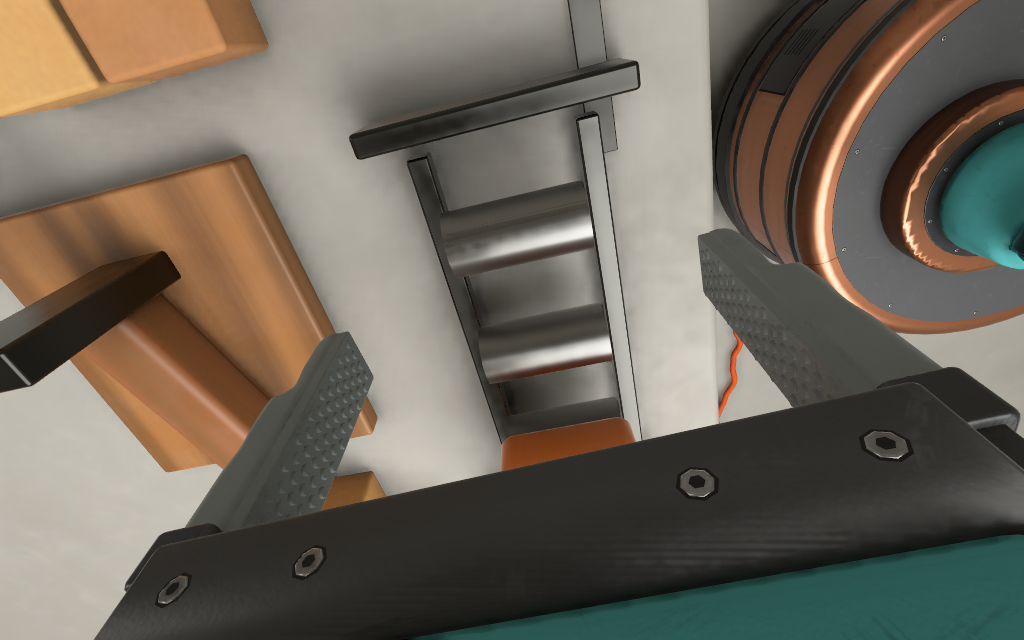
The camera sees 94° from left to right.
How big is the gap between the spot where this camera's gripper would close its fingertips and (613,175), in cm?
24.1

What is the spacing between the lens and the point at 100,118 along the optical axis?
335 mm

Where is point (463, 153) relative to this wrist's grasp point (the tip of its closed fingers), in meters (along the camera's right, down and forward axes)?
(-0.039, -0.118, 0.196)

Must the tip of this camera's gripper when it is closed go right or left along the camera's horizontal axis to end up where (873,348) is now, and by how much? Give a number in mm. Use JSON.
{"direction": "right", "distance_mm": 59}

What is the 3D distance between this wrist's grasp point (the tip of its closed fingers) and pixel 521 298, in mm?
257

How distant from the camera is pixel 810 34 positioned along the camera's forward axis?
777mm

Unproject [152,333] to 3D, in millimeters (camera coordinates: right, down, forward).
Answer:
(-261, 10, 349)

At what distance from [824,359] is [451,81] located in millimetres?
309

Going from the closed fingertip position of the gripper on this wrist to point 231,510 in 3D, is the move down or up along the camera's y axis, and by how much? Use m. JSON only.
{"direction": "down", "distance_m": 0.041}

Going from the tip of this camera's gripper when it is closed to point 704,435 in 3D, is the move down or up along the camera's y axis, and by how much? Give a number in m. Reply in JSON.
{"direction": "down", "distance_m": 0.018}

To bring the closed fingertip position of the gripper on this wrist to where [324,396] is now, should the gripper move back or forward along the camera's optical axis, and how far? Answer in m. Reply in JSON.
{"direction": "back", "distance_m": 0.022}

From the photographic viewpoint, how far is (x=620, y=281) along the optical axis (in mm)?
382

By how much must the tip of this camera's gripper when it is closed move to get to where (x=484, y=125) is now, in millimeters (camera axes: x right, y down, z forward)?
(-20, -116, 140)

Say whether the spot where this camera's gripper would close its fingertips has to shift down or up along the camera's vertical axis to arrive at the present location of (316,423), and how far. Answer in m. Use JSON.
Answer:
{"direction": "down", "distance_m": 0.030}

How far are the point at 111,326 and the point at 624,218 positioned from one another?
35.8cm

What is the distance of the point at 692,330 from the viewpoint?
1.399 ft

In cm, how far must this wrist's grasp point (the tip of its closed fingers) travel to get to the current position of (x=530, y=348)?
18.3

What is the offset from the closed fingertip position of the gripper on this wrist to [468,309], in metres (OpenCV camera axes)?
(-0.039, -0.006, 0.241)

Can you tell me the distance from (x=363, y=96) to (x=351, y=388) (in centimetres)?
25.7

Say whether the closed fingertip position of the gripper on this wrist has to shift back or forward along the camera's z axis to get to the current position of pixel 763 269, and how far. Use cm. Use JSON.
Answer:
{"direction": "back", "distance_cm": 4.0}
